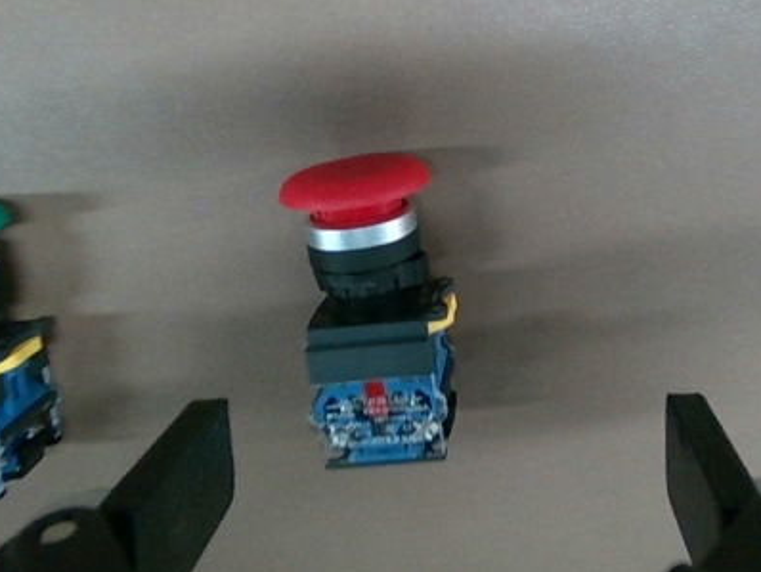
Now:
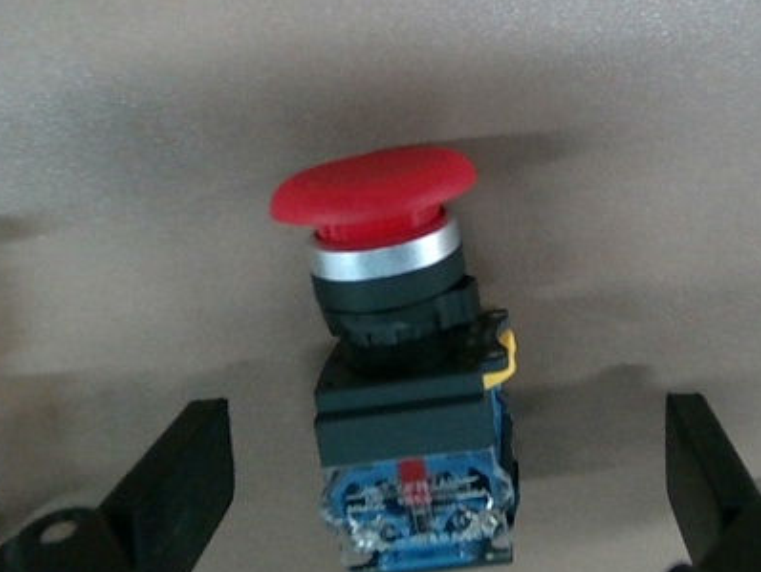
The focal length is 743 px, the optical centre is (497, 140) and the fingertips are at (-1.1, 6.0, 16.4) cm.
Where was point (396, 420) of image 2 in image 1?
[364, 352]
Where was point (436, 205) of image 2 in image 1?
[400, 199]
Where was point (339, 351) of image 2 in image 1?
[326, 301]
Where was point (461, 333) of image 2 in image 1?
[415, 292]
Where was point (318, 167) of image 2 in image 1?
[314, 167]
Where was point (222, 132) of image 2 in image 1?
[244, 133]
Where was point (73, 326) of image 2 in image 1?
[126, 278]
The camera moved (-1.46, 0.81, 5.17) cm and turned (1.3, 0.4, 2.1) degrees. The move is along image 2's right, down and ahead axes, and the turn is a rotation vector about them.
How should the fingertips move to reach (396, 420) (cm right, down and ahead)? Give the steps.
In image 1: (364, 352)
Lens distortion: small
With the camera's turn undone = (364, 352) rotated by (-1.3, -0.4, -2.1) degrees = (366, 376)
Parallax in y = 376 − 420 = -44 px
Pixels from centre = 376 − 140 = 236 px
Depth = (focal length × move down − pixels from centre × move ahead) ÷ parallax = (743 × 0.81 − 236 × 5.17) ÷ (-44) = (601.83 − 1220.12) ÷ (-44) = -618.29 ÷ (-44) = 14.1 cm
Right of the camera = (x − centre x) × depth ÷ focal length = (396 − 497) × 14.1 ÷ 743 = -1.9 cm
Down from the camera = (y − centre y) × depth ÷ focal length = (420 − 140) × 14.1 ÷ 743 = 5.3 cm
Offset = (right, down, depth) − fingertips = (-1.9, 5.3, 14.1) − (-1.1, 6.0, 16.4) = (-0.8, -0.7, -2.3) cm
Between the fingers? yes
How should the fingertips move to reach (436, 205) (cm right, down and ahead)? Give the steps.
In image 1: (400, 199)
Lens distortion: small
With the camera's turn undone = (400, 199) rotated by (-1.3, -0.4, -2.1) degrees = (397, 220)
Parallax in x = 397 − 436 = -39 px
Pixels from centre = 397 − 497 = -100 px
Depth = (focal length × move right − pixels from centre × move ahead) ÷ parallax = (743 × (-1.46) − (-100) × 5.17) ÷ (-39) = (-1084.78 − (-517)) ÷ (-39) = -567.78 ÷ (-39) = 14.6 cm
Right of the camera = (x − centre x) × depth ÷ focal length = (436 − 497) × 14.6 ÷ 743 = -1.2 cm
Down from the camera = (y − centre y) × depth ÷ focal length = (205 − 140) × 14.6 ÷ 743 = 1.3 cm
Offset = (right, down, depth) − fingertips = (-1.2, 1.3, 14.6) − (-1.1, 6.0, 16.4) = (-0.1, -4.7, -1.8) cm
Between the fingers? no
